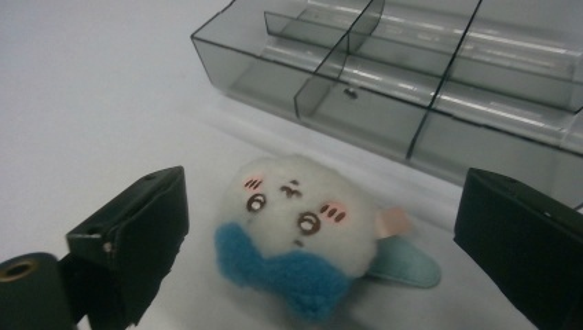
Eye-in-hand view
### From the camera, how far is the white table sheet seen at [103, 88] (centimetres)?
21.1

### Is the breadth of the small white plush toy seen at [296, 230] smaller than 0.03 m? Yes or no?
No

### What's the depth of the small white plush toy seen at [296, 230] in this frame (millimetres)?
102

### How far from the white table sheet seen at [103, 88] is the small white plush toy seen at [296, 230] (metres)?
0.190

